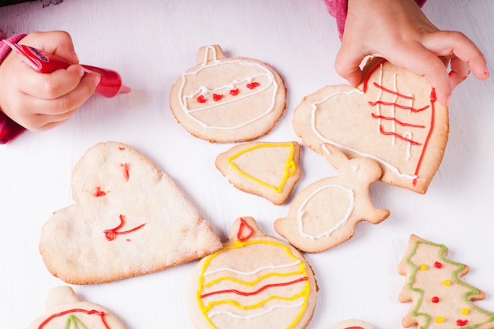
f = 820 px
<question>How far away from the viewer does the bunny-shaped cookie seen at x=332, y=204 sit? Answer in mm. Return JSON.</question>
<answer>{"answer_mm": 444}</answer>
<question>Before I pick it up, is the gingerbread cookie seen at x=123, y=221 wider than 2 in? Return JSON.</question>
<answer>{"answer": true}</answer>
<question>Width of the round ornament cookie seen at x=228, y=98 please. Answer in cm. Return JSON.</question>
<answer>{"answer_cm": 6.8}</answer>
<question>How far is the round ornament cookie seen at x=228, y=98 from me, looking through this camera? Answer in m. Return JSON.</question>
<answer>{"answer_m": 0.481}</answer>
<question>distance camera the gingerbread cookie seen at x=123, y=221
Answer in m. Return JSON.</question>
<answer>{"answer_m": 0.440}</answer>
